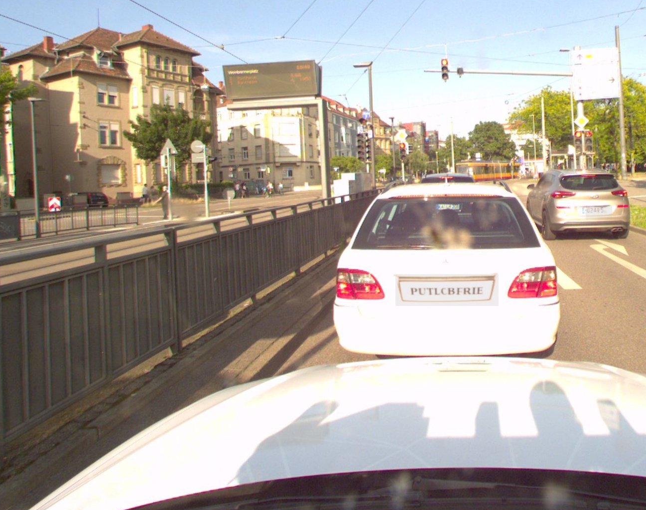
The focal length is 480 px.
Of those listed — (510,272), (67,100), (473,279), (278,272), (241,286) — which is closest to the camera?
(510,272)

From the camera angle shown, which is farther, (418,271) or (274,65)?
(274,65)

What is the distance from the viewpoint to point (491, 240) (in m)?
3.34

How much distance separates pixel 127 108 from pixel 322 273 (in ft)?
168

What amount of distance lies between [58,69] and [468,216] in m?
55.6

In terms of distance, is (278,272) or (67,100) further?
(67,100)

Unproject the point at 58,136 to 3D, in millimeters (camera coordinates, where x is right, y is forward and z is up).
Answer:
(-23698, 51698, 11390)

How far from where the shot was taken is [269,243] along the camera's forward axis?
601cm

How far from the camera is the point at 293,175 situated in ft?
258

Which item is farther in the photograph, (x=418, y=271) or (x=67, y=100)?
(x=67, y=100)

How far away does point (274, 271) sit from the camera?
20.2 feet

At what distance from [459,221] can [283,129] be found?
249 feet

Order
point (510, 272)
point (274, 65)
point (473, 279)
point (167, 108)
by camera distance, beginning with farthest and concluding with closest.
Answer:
point (167, 108)
point (274, 65)
point (473, 279)
point (510, 272)

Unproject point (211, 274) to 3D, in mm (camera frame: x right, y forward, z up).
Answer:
(-907, 4724, -142)

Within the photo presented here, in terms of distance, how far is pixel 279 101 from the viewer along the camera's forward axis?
29.1ft

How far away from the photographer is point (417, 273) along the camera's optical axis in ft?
11.2

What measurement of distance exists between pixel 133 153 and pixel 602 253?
4421cm

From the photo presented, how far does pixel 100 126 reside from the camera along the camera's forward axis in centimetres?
5121

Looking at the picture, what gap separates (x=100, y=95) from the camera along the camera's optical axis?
5105 centimetres

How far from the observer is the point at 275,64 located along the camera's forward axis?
864 cm

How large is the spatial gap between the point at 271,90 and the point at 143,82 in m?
47.5

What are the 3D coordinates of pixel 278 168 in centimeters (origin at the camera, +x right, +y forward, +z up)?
(-634, 7805, 1335)

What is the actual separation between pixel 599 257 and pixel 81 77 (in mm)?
51778
